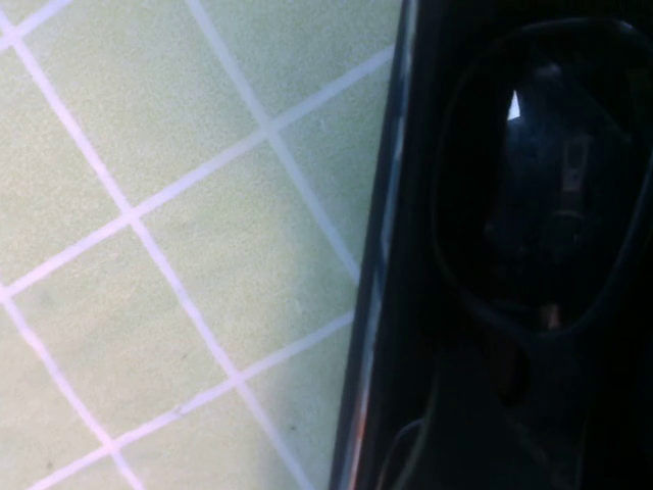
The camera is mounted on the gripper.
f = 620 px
Please report the distance between the lens and point column 87, row 235. Roughly 152 mm.
the depth at point column 154, row 43? I'd say 141 mm.
is the camera less than 80 mm away from point column 245, row 359
Yes or no? no
Give me the range from the camera to point column 279, row 176. Roughly 145 mm.
